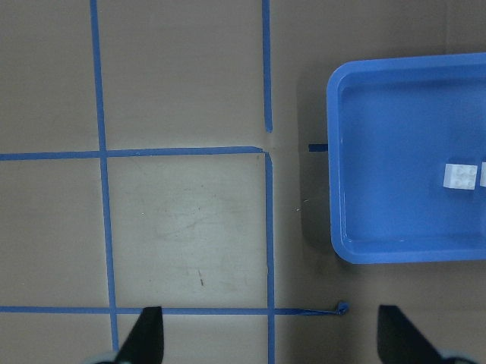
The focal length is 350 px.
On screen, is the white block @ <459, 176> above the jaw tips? Yes.
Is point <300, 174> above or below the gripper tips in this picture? Point <300, 174> appears above the gripper tips in the picture.
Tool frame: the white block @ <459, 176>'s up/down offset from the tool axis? Should be 1.3 inches up.
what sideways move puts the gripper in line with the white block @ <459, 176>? Approximately 10.6 inches to the right.
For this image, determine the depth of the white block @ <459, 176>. 18.3 inches.
